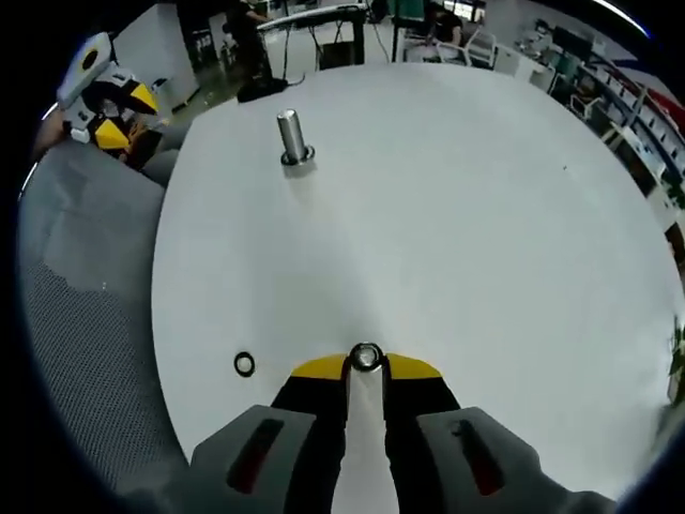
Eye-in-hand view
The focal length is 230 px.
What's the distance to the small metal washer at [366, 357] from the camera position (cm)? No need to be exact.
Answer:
12 centimetres
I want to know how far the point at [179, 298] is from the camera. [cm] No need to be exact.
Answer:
15 centimetres
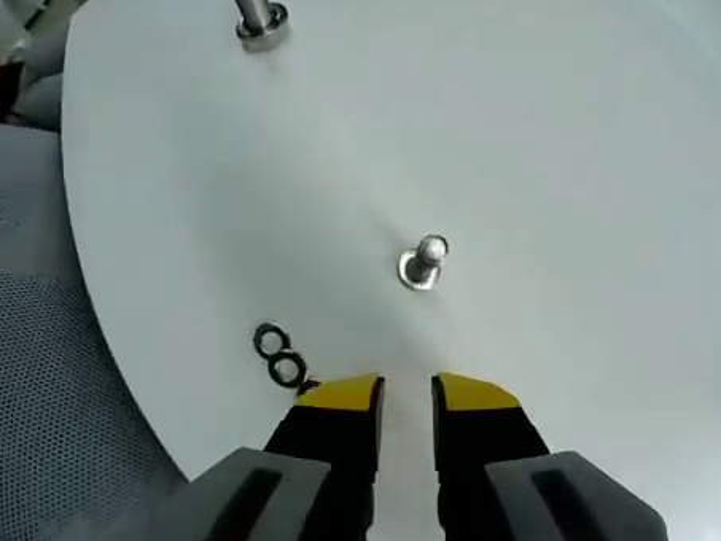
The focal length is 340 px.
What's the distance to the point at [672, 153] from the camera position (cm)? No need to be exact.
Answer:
15 centimetres
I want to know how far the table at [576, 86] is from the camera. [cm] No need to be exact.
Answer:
16 centimetres
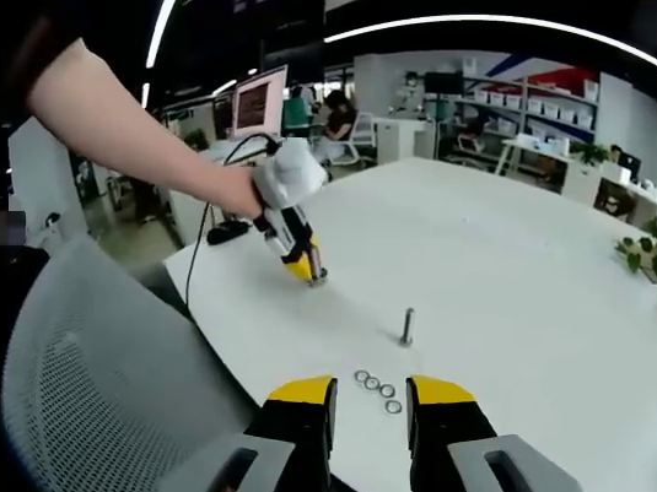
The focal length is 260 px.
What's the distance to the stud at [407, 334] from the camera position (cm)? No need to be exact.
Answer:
29 centimetres
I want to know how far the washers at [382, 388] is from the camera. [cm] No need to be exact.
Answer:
25 centimetres
